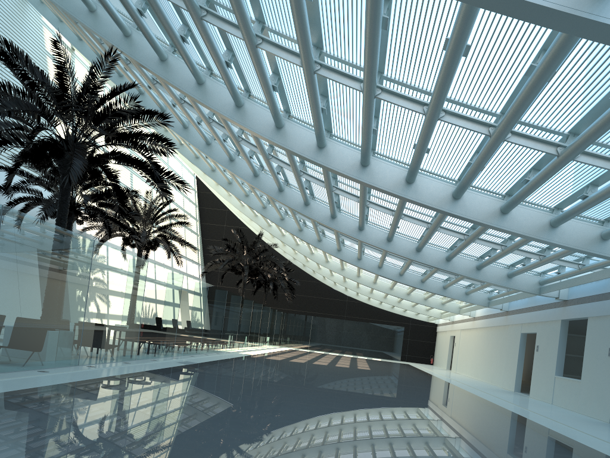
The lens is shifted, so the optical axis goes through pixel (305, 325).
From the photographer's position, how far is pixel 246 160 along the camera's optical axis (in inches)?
599

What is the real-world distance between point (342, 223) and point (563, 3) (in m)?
12.4

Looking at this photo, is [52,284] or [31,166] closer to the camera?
[52,284]

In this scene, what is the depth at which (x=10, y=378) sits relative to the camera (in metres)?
8.10

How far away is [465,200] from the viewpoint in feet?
33.2

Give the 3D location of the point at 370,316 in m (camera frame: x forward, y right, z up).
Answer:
(40.98, 5.15, 0.69)

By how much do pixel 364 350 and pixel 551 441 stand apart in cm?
3093

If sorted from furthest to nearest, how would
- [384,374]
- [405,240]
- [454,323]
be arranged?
[454,323] → [384,374] → [405,240]

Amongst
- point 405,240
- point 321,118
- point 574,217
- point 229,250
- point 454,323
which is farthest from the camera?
point 454,323

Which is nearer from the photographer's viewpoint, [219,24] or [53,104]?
[219,24]

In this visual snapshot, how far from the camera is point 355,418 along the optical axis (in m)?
8.51

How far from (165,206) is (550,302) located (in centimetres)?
1629

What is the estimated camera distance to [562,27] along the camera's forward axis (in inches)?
167

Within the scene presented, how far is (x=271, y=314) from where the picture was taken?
34361mm

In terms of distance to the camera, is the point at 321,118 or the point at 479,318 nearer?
the point at 321,118

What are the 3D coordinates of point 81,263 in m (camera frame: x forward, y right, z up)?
(10.48, -4.50, 1.25)

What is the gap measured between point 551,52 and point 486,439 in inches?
210

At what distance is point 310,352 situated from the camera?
3764cm

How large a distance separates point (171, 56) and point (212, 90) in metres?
1.17

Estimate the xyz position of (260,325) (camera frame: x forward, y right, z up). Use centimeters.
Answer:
(3076, -263, 3)

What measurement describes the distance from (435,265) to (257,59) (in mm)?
9742

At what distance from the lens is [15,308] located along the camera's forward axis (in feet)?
28.2

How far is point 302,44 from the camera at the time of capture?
677 cm
